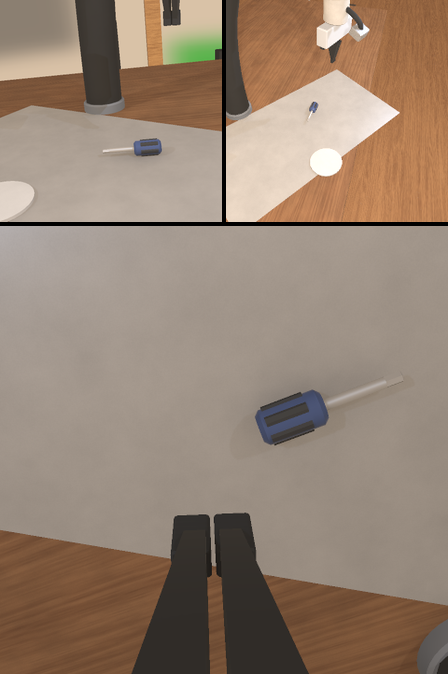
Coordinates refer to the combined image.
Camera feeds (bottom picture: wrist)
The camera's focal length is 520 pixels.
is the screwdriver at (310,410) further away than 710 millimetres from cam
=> no
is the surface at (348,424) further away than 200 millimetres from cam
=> yes
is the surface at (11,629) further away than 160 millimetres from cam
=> yes
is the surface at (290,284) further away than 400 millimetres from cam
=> no
